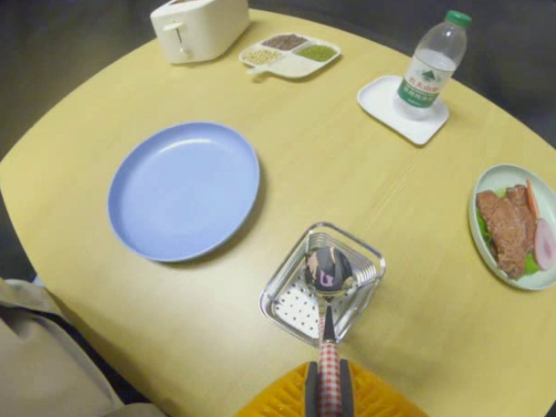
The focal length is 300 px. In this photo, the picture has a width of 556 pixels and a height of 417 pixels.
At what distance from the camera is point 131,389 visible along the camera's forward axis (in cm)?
27.5

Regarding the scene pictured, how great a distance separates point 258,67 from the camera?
47.4cm

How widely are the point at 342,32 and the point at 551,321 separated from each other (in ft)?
2.433

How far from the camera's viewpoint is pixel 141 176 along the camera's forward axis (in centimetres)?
39.4

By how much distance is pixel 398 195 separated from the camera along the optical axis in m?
0.365

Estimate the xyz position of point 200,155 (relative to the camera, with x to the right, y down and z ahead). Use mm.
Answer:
(-108, -85, 398)

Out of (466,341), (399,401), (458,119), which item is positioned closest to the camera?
(399,401)

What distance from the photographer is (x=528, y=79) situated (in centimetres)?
36.5

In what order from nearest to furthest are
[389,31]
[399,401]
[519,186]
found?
[399,401], [519,186], [389,31]

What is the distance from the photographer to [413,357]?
0.274m

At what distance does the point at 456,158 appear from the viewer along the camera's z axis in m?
0.383

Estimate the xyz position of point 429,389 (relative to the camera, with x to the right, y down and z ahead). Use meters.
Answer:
(0.169, 0.238, 0.252)

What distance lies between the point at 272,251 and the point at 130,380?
0.879 ft

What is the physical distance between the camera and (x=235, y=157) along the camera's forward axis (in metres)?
0.389

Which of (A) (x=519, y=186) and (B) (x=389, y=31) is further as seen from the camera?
(B) (x=389, y=31)

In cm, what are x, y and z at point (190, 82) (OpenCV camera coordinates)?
(-17.2, -27.2, 49.8)

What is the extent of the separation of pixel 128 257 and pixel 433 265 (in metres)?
0.390

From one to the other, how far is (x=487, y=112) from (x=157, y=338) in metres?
0.660

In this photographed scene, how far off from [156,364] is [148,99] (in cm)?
49.6

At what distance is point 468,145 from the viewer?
39.2 cm

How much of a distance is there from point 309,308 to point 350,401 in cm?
21.0

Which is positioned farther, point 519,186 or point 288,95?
point 288,95
